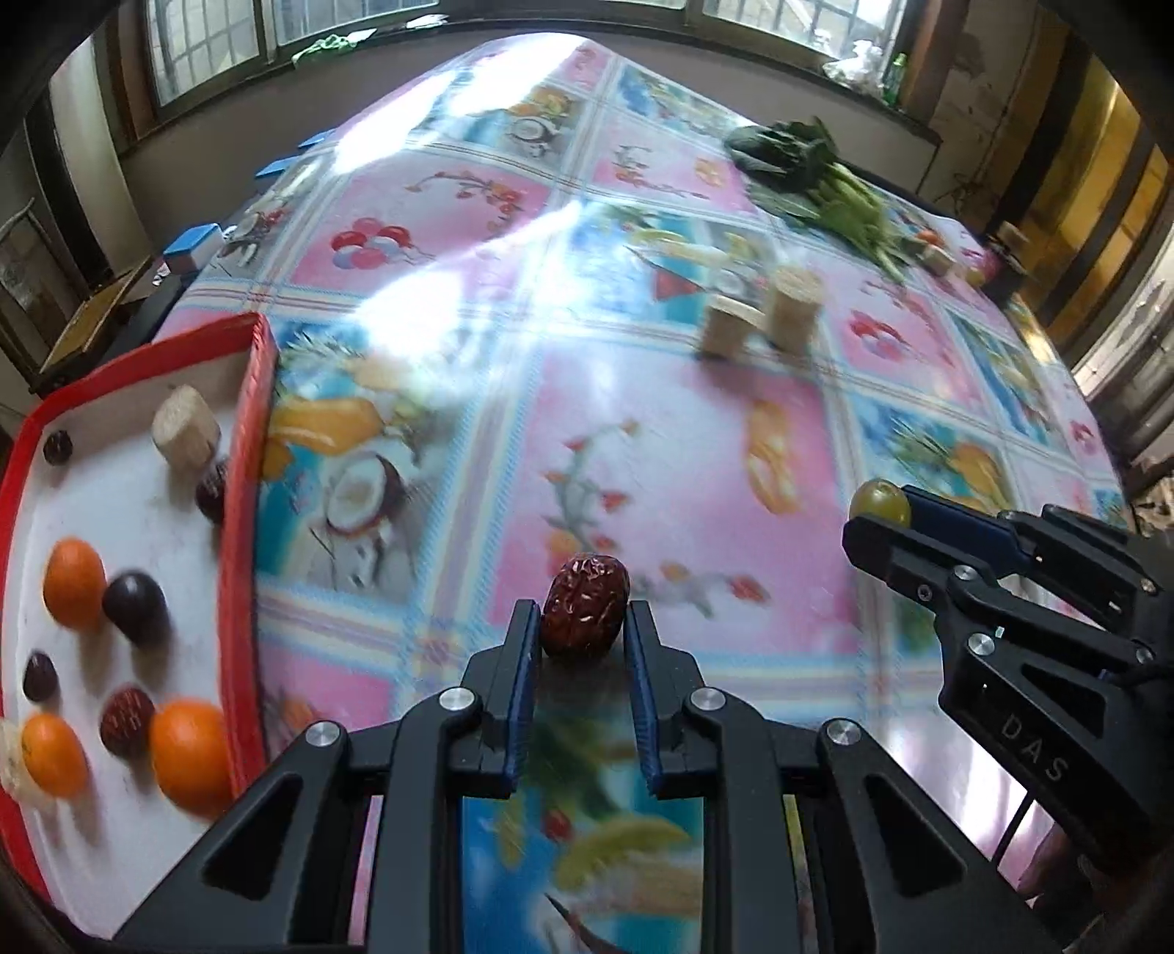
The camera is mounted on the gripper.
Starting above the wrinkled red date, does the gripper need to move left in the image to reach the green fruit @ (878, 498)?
No
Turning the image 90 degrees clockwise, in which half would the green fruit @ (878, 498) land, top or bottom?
Bottom
